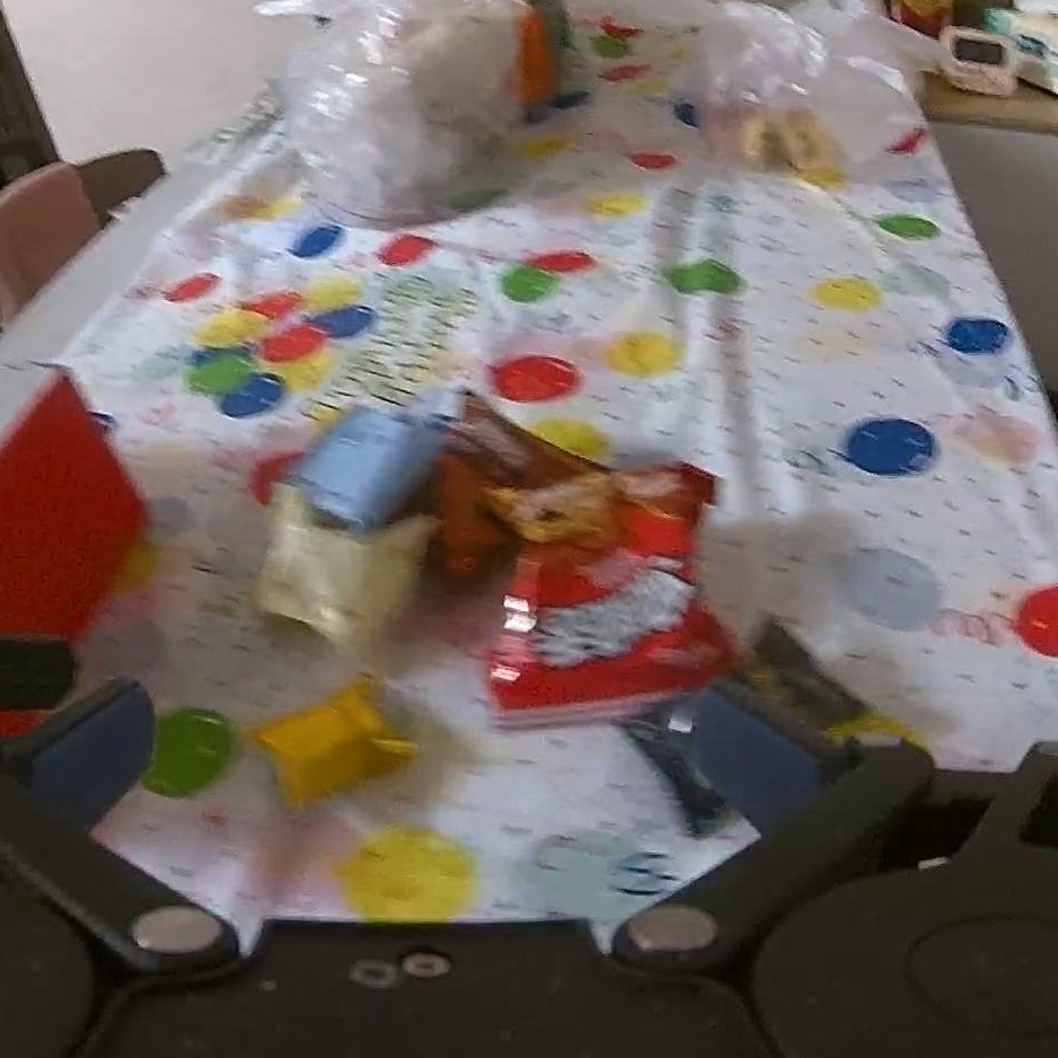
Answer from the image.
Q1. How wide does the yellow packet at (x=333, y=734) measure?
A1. 0.051 m

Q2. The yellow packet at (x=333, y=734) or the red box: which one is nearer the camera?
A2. the yellow packet

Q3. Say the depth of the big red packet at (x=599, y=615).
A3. 0.316 m

